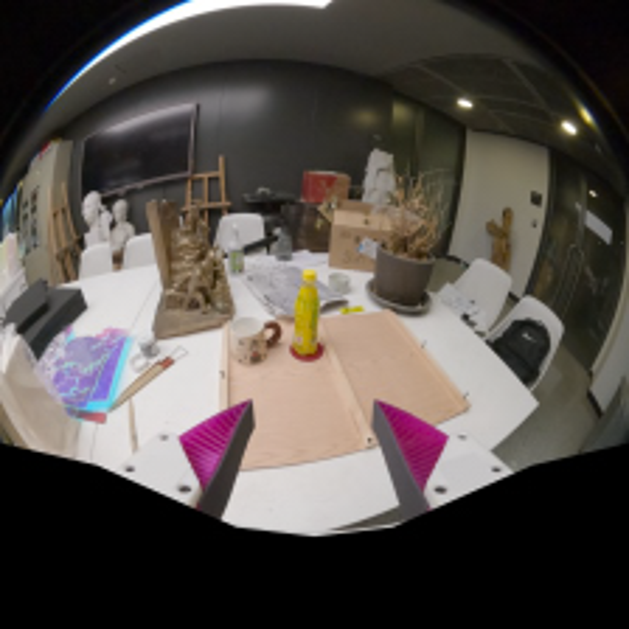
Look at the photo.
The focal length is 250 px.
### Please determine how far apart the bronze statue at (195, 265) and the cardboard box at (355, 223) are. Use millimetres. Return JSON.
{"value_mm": 714}

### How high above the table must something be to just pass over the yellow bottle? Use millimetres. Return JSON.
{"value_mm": 211}

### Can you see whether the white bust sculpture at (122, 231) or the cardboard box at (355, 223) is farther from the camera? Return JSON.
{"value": "white bust sculpture"}

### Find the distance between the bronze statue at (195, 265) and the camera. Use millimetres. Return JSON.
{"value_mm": 759}

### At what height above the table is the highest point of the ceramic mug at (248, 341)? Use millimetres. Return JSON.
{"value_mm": 94}

